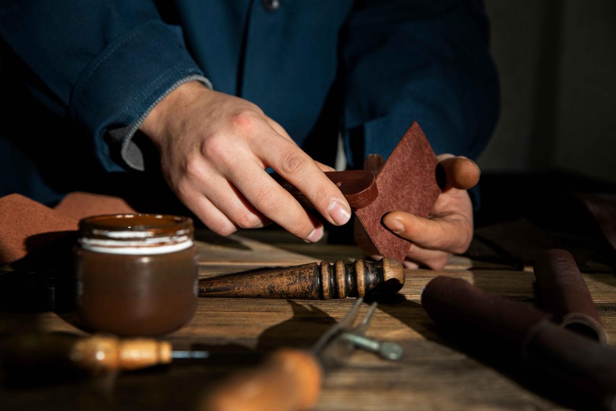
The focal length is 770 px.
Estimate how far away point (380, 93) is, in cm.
83.6
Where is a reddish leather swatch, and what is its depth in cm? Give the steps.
Location: (402, 190)
Edges: (380, 253), (423, 134)
Size in the image = √((423 - 380)² + (253 - 134)²) = 127 px
Actual size ≈ 10.4 cm
Distance = focal length · actual size / size in the image = 770 · 10.4 / 127 = 63.1 cm
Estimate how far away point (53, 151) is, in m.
0.845
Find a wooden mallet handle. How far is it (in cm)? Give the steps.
Location: (310, 280)
Edges: (199, 287), (404, 276)
Size in the image = √((404 - 199)² + (287 - 276)²) = 205 px
Actual size ≈ 14.6 cm
Distance = focal length · actual size / size in the image = 770 · 14.6 / 205 = 54.8 cm
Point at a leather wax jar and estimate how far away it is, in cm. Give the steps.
Location: (136, 274)
Edges: (76, 301), (194, 247)
Size in the image = √((194 - 76)² + (301 - 247)²) = 130 px
Actual size ≈ 7.8 cm
Distance = focal length · actual size / size in the image = 770 · 7.8 / 130 = 46.2 cm
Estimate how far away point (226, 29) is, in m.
0.814
